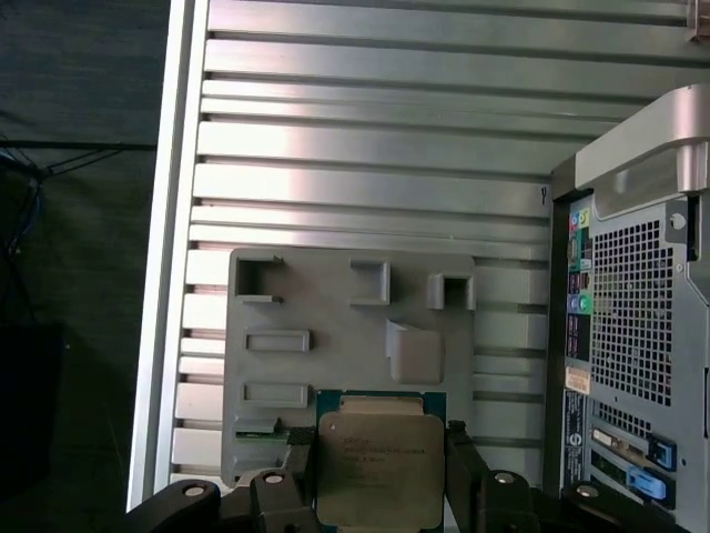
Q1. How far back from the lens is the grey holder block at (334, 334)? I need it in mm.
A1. 388 millimetres

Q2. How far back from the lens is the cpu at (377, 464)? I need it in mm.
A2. 148 millimetres

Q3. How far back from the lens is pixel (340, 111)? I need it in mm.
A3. 409 millimetres

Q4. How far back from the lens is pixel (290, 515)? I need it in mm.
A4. 91 millimetres

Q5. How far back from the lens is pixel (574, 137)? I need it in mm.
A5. 405 millimetres

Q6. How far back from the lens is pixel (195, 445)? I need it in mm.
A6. 389 millimetres

